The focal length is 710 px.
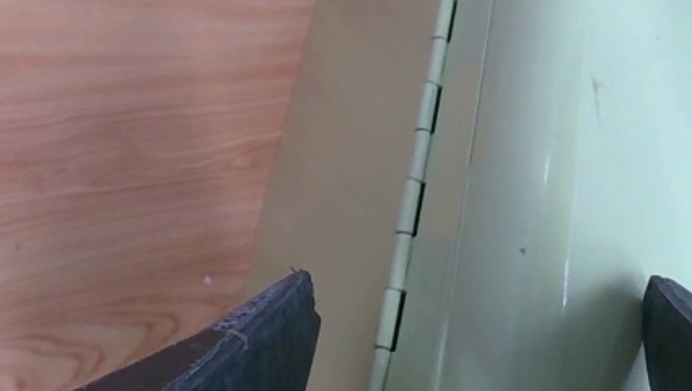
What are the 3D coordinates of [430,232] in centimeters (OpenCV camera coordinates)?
(1.7, 0.7, 14.2)

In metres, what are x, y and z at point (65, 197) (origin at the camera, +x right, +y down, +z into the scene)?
(-0.107, 0.001, 0.301)

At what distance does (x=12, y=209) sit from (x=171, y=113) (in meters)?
0.072

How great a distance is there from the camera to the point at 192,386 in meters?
0.092

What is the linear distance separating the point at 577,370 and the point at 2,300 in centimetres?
22.8

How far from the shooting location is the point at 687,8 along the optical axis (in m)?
0.164

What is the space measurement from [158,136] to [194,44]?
0.047 meters

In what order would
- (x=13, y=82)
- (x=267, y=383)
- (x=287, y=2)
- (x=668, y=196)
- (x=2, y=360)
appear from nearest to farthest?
(x=267, y=383) < (x=668, y=196) < (x=2, y=360) < (x=13, y=82) < (x=287, y=2)

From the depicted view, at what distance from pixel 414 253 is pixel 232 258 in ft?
0.601

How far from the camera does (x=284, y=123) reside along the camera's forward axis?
1.065 ft

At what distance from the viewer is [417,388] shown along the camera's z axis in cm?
13.0

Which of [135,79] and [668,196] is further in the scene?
[135,79]

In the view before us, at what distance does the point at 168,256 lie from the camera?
0.308 meters

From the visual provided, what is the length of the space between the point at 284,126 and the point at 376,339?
19.1 cm

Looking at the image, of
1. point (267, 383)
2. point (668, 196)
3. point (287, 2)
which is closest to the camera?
point (267, 383)

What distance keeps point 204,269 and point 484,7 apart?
0.193m

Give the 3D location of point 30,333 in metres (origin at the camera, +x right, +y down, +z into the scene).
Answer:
(-0.114, 0.051, 0.284)

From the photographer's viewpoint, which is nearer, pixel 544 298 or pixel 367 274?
pixel 544 298

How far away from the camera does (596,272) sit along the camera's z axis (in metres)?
0.136

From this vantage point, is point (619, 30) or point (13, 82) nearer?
point (619, 30)

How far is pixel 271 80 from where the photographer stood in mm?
345

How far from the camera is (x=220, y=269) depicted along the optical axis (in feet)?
1.028

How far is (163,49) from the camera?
0.331 metres
